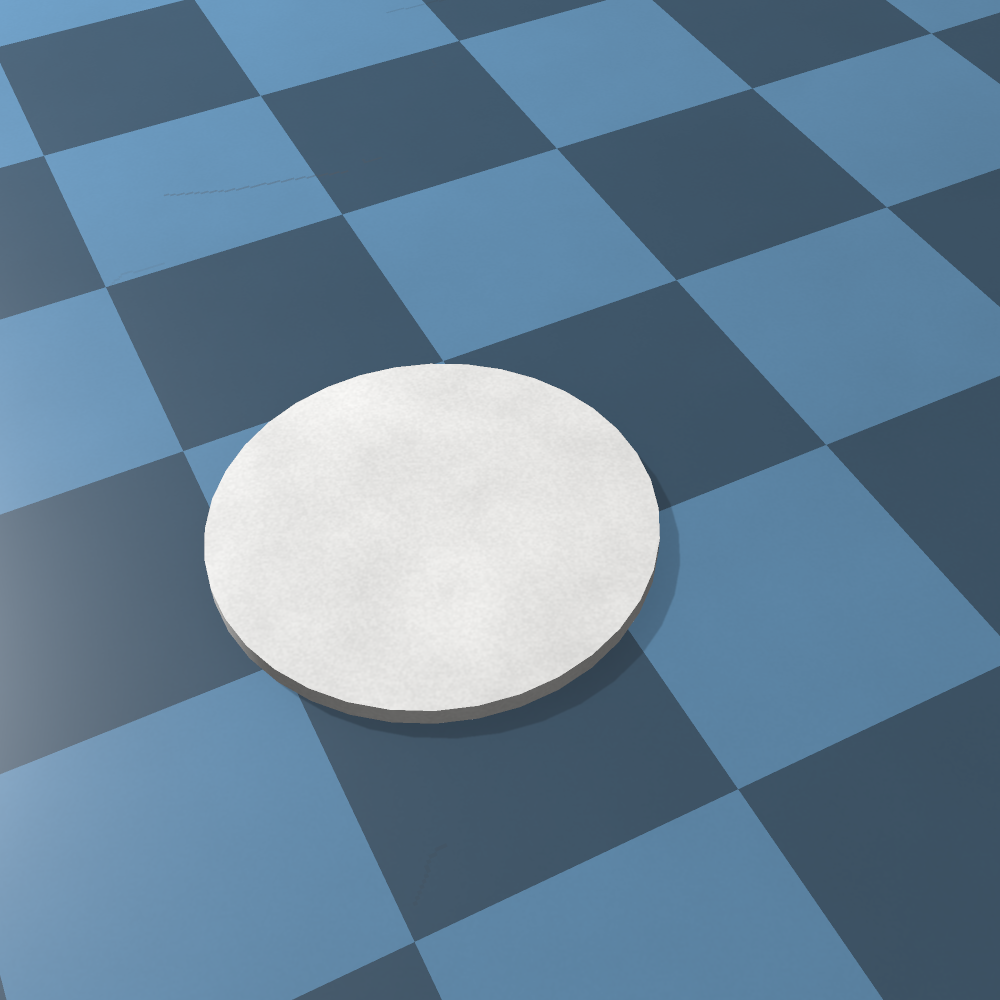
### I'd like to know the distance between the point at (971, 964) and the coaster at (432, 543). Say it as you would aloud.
Twelve centimetres

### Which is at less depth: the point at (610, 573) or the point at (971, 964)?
The point at (971, 964)

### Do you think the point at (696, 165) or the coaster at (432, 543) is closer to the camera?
The coaster at (432, 543)

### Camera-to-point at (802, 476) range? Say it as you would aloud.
Twenty-eight centimetres

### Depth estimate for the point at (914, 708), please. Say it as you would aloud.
Twenty-four centimetres

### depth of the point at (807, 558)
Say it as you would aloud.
Twenty-six centimetres

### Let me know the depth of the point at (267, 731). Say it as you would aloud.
Twenty-four centimetres

